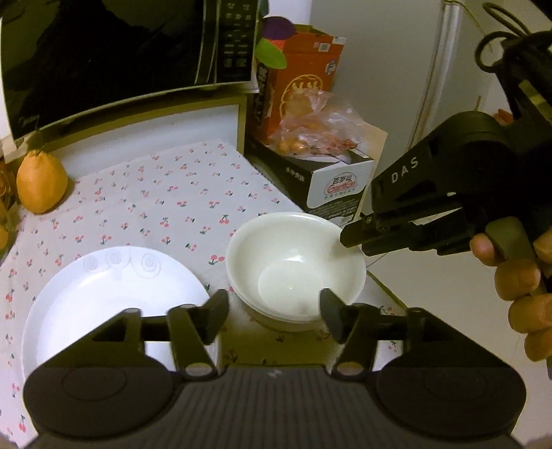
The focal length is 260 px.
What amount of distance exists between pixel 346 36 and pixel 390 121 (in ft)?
0.990

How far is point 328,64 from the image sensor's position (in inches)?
23.11

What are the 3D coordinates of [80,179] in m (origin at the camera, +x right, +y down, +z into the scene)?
(-0.338, -0.097, 0.348)

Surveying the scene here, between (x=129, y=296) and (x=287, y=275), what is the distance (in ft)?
0.493

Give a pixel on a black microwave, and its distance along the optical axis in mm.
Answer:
(104, 52), 235 mm

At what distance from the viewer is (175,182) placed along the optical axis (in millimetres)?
365

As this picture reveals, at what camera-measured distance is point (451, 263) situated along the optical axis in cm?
75.4

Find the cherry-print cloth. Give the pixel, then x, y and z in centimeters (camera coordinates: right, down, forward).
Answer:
(155, 207), at (-15.7, -3.5, 31.4)

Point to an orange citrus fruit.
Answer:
(41, 183)

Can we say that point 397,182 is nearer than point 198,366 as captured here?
No

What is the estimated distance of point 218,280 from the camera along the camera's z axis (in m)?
0.244

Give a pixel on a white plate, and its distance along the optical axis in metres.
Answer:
[114,304], 0.196 metres

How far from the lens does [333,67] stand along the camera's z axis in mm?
606

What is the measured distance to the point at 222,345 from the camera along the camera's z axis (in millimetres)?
195

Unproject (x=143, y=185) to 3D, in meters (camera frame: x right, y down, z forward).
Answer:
(-0.198, -0.075, 0.350)

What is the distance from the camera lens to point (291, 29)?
369 millimetres

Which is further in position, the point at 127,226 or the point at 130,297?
the point at 127,226

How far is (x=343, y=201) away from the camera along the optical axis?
0.725m

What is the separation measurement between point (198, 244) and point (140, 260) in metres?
0.083

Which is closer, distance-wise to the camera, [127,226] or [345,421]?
[345,421]

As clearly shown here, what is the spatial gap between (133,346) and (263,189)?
310 millimetres
